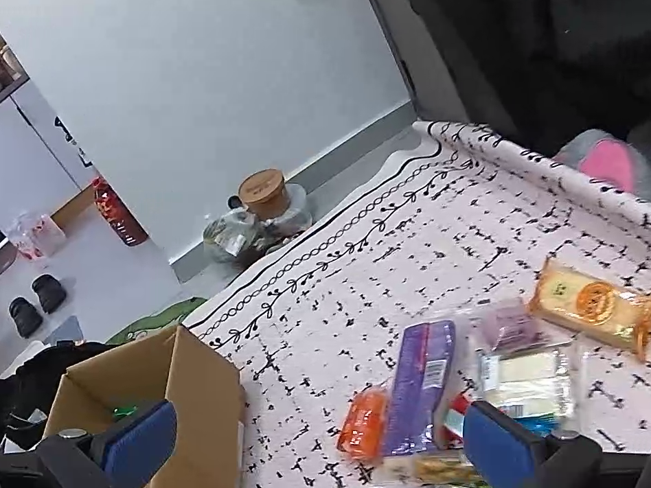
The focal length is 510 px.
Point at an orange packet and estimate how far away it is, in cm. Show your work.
Location: (362, 419)
Opposite edges: (344, 420), (385, 426)
Apparent size = sqrt((385 - 344)^2 + (426 - 420)^2) = 41 px
Actual size ≈ 2.9 cm
Distance from the camera = focal length * actual size / apparent size = 510 * 2.9 / 41 = 36.1 cm
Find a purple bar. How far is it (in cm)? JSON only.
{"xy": [418, 379], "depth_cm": 35.2}
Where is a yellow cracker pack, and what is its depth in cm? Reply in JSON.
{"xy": [595, 306], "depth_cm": 31.6}
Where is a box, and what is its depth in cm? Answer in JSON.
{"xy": [193, 414], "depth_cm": 36.0}
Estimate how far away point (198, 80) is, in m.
1.31
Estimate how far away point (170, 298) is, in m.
1.51
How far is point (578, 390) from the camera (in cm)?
29.4
